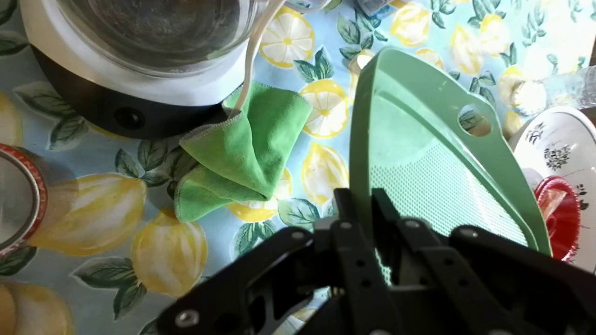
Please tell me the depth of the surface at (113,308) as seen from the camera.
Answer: 30.7 cm
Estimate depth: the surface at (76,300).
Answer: 29.4 cm
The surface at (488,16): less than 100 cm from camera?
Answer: yep
